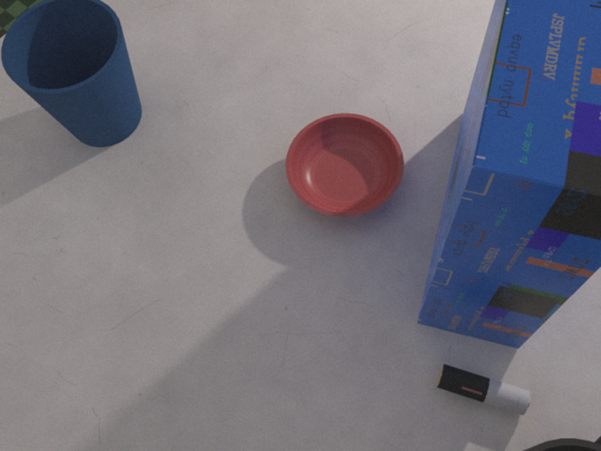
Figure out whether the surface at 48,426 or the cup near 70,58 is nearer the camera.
the surface at 48,426
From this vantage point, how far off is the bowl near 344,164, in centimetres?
roughly 45.0 centimetres
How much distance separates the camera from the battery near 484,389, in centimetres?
roughly 37.4 centimetres
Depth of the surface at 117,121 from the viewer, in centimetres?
roughly 44.9 centimetres
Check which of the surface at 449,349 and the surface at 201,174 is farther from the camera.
the surface at 201,174
